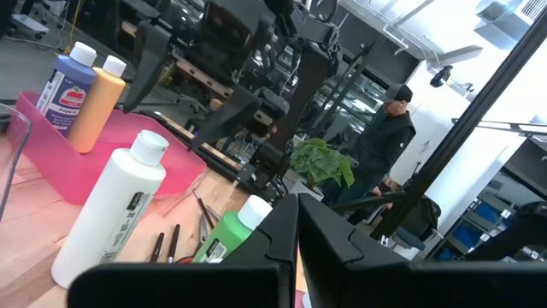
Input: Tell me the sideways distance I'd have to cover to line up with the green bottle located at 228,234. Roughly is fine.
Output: left by 53 mm
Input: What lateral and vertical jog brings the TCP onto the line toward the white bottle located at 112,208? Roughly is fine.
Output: left by 152 mm, down by 68 mm
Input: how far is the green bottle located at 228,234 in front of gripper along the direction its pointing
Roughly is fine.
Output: 113 mm
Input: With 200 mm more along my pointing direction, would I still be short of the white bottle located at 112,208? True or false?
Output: false
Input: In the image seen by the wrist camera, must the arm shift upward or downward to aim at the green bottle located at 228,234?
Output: down
